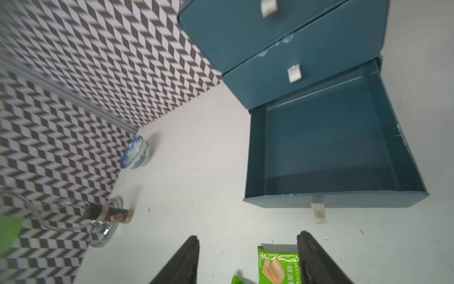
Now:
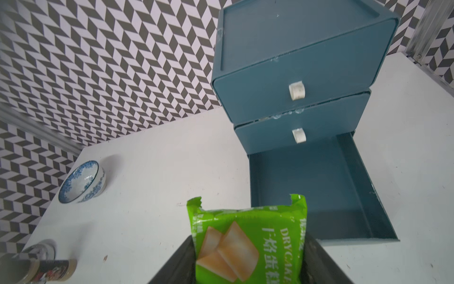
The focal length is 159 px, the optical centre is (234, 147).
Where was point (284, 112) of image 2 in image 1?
[270, 45]
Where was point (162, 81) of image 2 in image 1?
[179, 56]
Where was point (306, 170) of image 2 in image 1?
[321, 122]
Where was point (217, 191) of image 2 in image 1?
[229, 154]
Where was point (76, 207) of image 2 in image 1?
[133, 173]
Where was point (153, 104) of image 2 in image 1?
[177, 82]
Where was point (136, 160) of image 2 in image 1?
[169, 134]
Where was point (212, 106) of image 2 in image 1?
hidden
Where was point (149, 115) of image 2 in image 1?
[177, 93]
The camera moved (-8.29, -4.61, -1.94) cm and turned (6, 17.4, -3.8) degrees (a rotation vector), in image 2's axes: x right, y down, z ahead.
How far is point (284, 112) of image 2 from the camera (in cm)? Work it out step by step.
In image 1: (270, 45)
Lens distortion: small, but non-square pixels can throw off triangulation
Depth: about 22.5 cm
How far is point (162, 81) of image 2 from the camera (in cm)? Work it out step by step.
In image 1: (179, 56)
Lens distortion: small, but non-square pixels can throw off triangulation
Depth: about 45.1 cm
